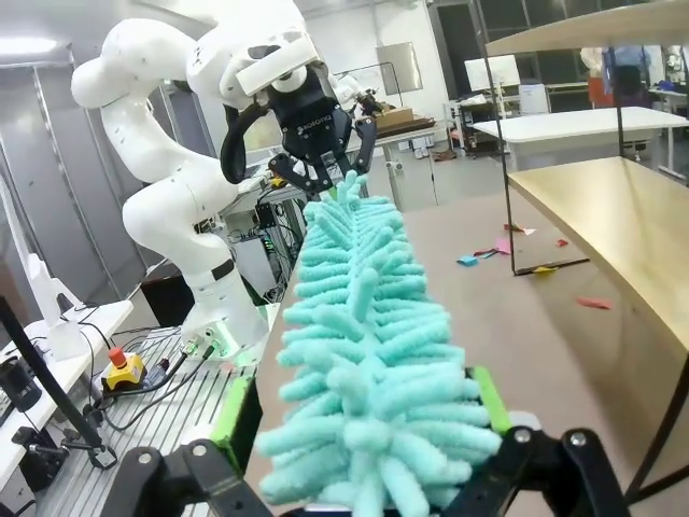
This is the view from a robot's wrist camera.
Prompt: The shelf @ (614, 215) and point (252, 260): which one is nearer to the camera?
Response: The shelf @ (614, 215).

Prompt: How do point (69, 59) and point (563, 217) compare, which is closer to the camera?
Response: Point (563, 217).

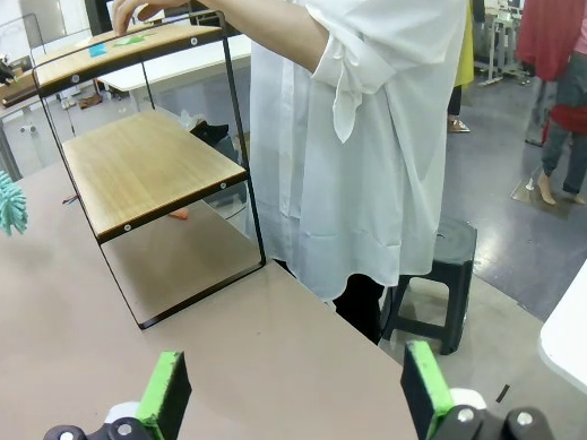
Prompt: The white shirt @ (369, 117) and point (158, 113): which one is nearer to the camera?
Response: The white shirt @ (369, 117).

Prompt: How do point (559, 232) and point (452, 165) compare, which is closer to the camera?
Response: Point (559, 232).

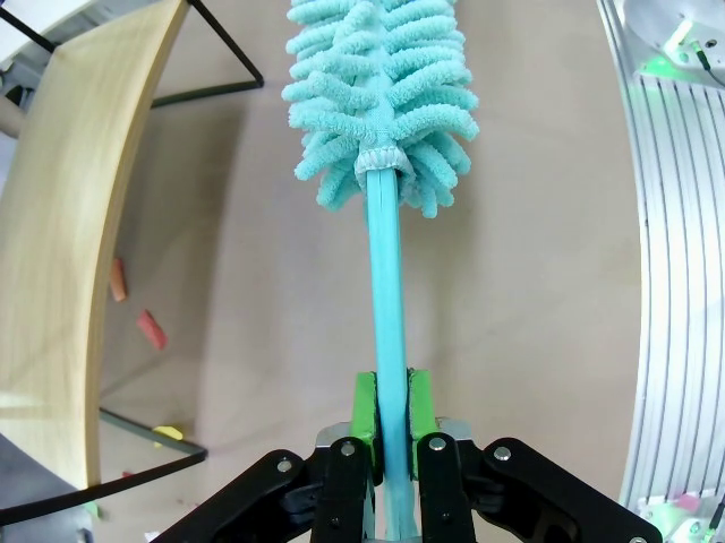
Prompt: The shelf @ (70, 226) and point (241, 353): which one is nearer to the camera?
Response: The shelf @ (70, 226).

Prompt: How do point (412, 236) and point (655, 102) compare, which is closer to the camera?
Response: Point (412, 236).

